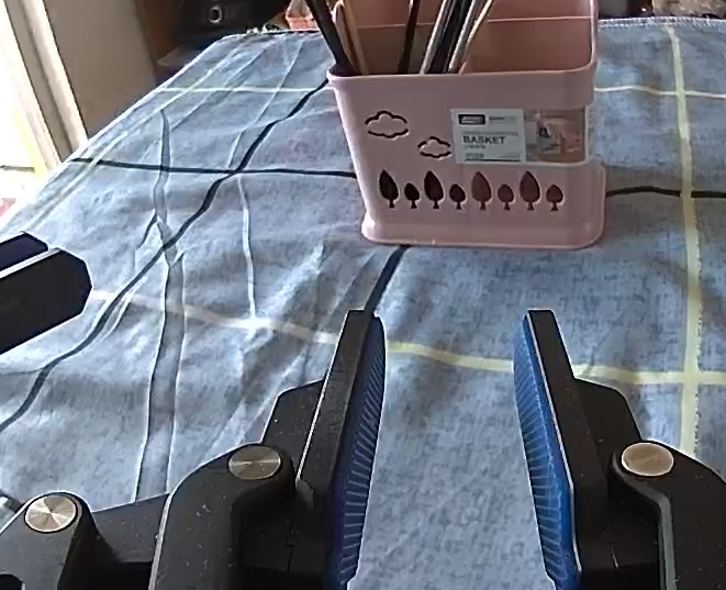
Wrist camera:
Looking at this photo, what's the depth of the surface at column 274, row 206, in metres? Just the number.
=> 0.469
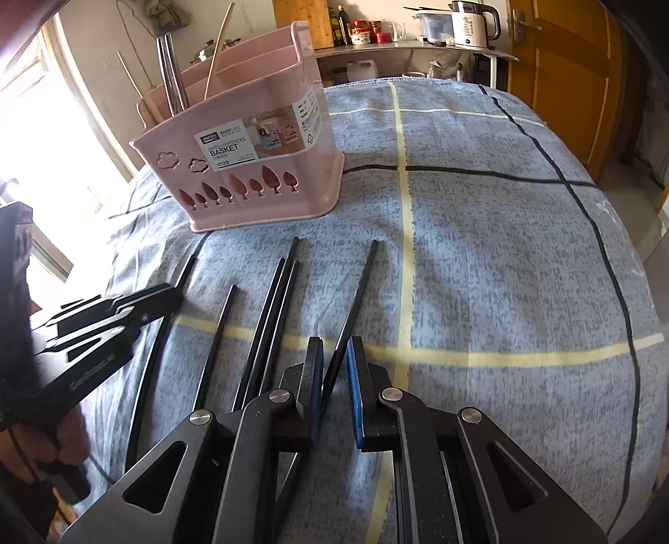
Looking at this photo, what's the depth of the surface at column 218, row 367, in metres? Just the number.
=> 0.137
